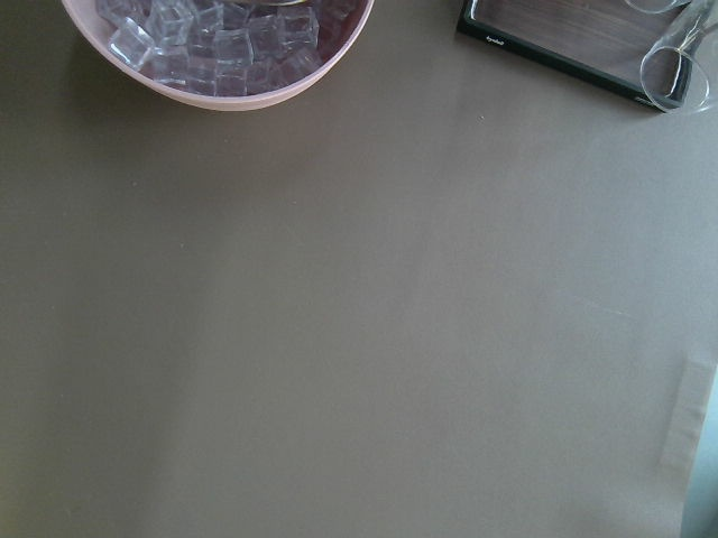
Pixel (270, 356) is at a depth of 39.8 centimeters.
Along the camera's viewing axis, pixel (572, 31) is 44.7 centimeters out.
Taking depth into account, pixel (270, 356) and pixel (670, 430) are 35.0 centimeters apart.
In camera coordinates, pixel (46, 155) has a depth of 37.9 centimeters.
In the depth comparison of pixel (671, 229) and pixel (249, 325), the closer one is pixel (249, 325).
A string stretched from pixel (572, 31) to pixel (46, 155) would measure 43.6 centimeters.
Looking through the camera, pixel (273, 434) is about 39.6 centimeters away.
